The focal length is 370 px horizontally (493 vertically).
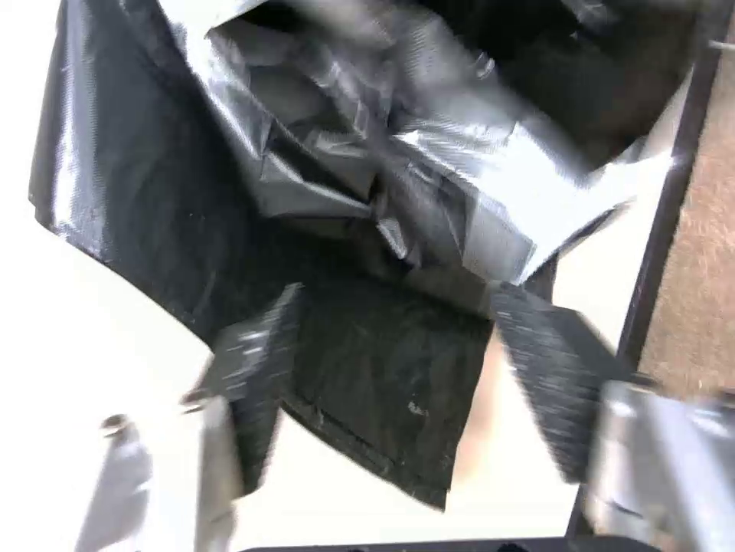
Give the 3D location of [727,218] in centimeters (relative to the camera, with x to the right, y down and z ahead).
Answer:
(57.4, -7.3, 58.4)

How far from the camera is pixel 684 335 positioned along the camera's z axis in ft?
1.879

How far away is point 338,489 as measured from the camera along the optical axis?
35.0 cm

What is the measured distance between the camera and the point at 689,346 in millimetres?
564

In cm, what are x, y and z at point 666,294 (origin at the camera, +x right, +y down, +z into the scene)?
(50.0, 1.8, 61.2)

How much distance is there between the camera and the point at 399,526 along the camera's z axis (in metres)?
0.381

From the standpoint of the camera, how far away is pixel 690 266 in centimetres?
60.1

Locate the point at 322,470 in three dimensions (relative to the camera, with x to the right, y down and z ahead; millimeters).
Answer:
(-39, 131, 342)

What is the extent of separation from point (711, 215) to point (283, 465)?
0.725 metres

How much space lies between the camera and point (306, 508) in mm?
338

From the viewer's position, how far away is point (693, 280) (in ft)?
1.936

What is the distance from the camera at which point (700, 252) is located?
1.956 feet

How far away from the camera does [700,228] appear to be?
0.608 m
